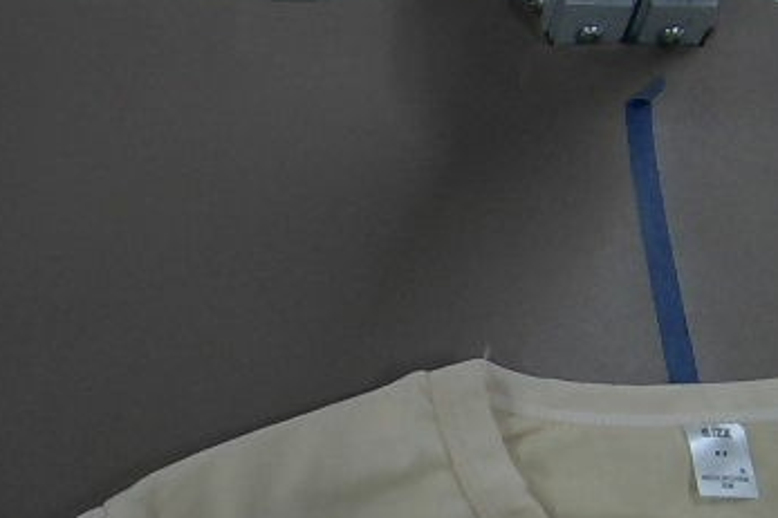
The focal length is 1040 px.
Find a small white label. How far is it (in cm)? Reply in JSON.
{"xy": [720, 454], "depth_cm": 33.7}
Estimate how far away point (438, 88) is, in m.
0.420
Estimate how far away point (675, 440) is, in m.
0.340
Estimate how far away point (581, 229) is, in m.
0.384
